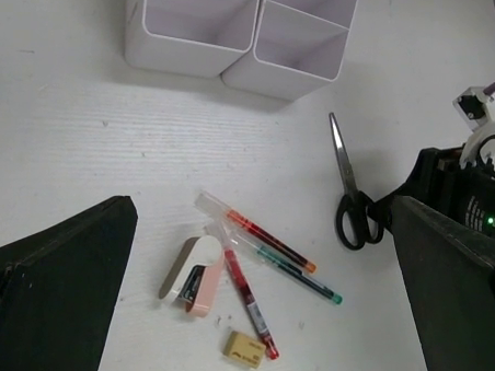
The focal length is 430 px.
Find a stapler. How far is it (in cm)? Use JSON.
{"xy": [202, 285], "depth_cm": 36.0}
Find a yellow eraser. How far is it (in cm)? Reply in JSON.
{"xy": [245, 349], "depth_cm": 38.1}
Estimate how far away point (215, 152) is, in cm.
41.4
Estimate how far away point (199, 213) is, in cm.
39.5
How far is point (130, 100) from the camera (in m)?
0.382
